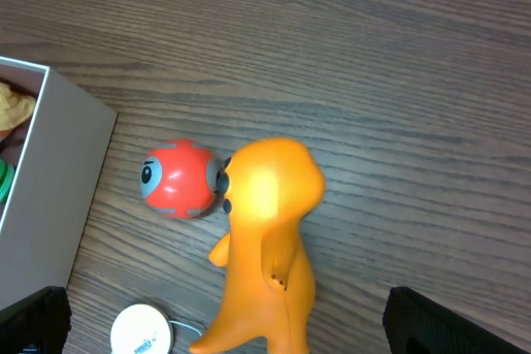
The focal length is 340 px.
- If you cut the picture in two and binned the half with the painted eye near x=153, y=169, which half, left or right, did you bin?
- Left.
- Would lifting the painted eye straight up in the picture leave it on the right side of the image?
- No.
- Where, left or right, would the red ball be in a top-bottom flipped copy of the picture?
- Left.
